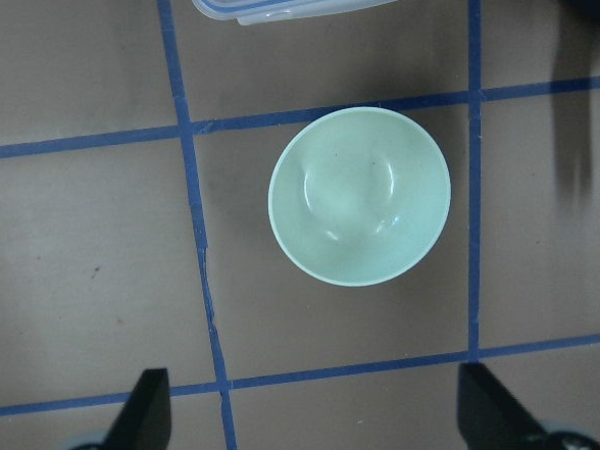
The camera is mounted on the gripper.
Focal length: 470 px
| jaws-to-green bowl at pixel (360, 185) translation | Right: 0.06 meters, up: 0.05 meters, forward: 0.24 meters. |
